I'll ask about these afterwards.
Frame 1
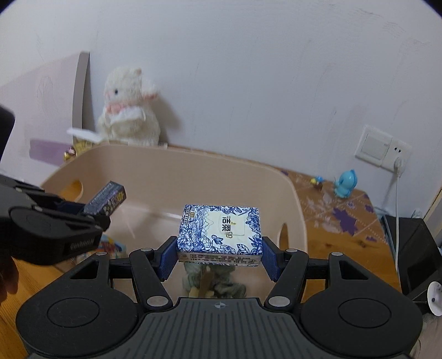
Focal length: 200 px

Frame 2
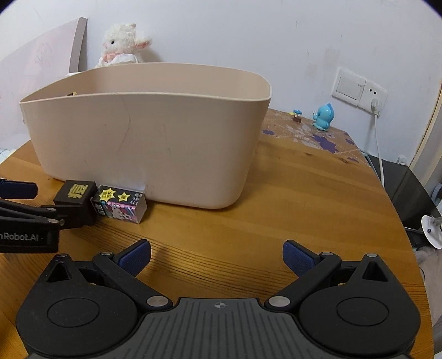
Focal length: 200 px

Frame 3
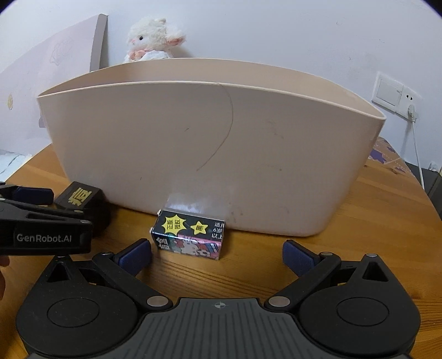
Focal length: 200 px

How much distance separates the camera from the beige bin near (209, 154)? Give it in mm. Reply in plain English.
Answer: 116mm.
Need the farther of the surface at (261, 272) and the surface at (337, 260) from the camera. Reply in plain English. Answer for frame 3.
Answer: The surface at (261, 272).
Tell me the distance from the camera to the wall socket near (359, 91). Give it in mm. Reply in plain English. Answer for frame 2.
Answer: It's roughly 420mm from the lens.
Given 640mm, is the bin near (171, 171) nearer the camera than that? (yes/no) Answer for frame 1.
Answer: yes
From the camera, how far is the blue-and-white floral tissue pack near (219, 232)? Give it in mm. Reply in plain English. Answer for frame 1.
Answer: Approximately 135mm.
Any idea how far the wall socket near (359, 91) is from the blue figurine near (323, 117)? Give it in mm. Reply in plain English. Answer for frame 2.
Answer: Straight line: 159mm.
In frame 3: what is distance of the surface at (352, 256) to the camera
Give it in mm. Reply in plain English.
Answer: Its depth is about 156mm.
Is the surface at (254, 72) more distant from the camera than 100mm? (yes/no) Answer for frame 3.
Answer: yes
